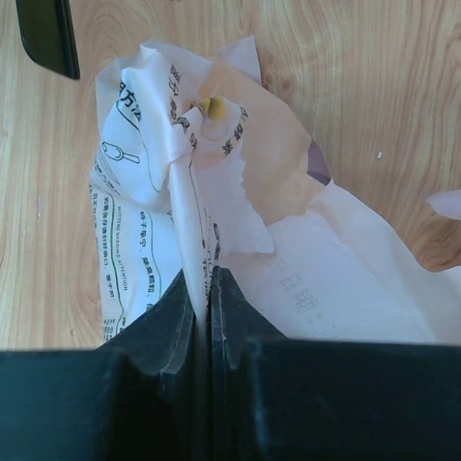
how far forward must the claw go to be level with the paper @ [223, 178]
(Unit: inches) 1.0 in.
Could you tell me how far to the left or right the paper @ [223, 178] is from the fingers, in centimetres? Right 1.3 cm.
